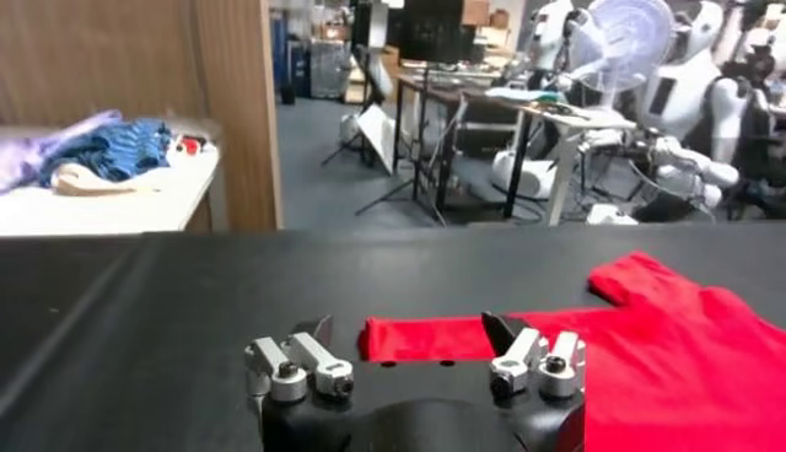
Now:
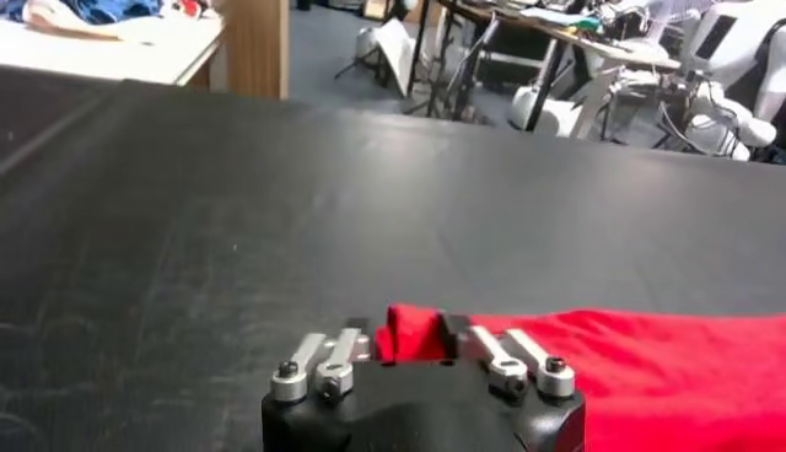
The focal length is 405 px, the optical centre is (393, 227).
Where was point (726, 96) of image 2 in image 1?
[683, 146]
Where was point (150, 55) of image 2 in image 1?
[160, 201]
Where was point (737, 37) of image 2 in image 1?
[680, 95]
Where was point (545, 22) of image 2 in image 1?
[509, 100]
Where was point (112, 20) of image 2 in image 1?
[128, 175]
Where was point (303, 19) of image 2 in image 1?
[289, 113]
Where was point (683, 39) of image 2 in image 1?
[636, 98]
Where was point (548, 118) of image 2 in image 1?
[528, 178]
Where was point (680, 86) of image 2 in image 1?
[640, 144]
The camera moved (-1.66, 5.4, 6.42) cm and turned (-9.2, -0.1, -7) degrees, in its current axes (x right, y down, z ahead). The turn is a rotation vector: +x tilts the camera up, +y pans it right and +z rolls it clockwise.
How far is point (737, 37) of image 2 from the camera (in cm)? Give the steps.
In image 1: (680, 95)
Lens distortion: small
Without the rotation = (680, 95) rotated by (9.2, 0.1, 7) degrees = (718, 58)
Parallax in y = 58 - 37 = 21 px
Pixels from centre = 58 - 227 = -169 px
Depth = (focal length * move down - pixels from centre * move ahead) / parallax = (405 * 5.4 - (-169) * 6.42) / 21 = (2187 - (-1084.98)) / 21 = 3271.98 / 21 = 155.8 cm
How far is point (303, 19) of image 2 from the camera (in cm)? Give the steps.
In image 1: (289, 113)
Lens distortion: small
Without the rotation = (289, 113) rotated by (9.2, 0.1, 7) degrees = (303, 26)
Parallax in y = 26 - 19 = 7 px, too small to triangulate
Estimated depth ≈ 469.5 cm
